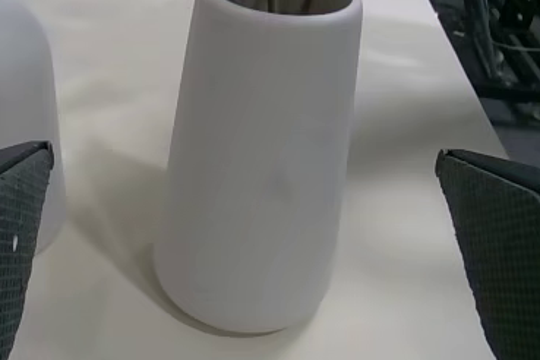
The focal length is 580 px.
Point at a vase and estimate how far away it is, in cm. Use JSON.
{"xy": [262, 125], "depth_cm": 19.3}
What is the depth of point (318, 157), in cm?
20.2
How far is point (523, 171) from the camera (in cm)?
8.2
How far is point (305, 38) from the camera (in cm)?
17.9
